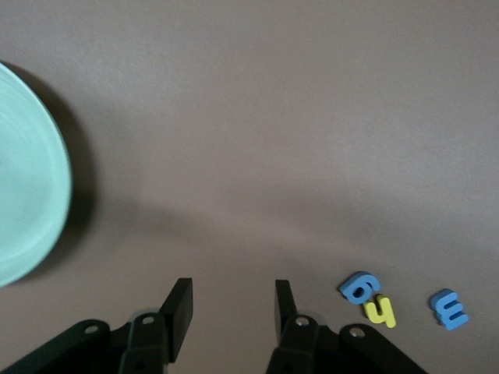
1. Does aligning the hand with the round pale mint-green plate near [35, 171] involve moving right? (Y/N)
N
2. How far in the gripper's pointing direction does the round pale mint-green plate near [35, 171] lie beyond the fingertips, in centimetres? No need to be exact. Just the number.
9
